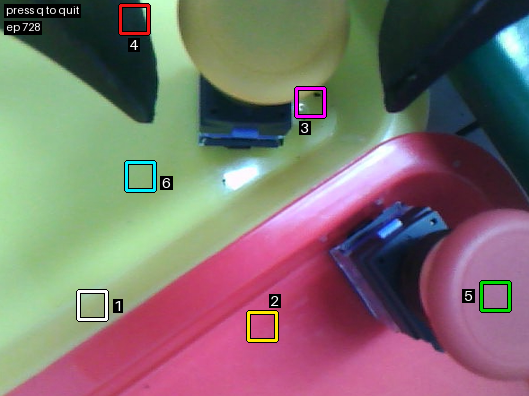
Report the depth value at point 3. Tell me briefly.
The z-distance from the camera to point 3 is 17.5 centimetres.

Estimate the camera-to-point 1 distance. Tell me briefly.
Measured from the camera, point 1 is 15.7 centimetres away.

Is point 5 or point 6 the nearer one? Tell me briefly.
In the depth comparison of point 5 and point 6, the closer one is point 5.

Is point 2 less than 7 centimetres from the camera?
No

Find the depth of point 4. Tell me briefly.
The depth of point 4 is 10.2 centimetres.

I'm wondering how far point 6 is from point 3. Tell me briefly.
Straight-line distance, point 3 to point 6: 7.2 centimetres.

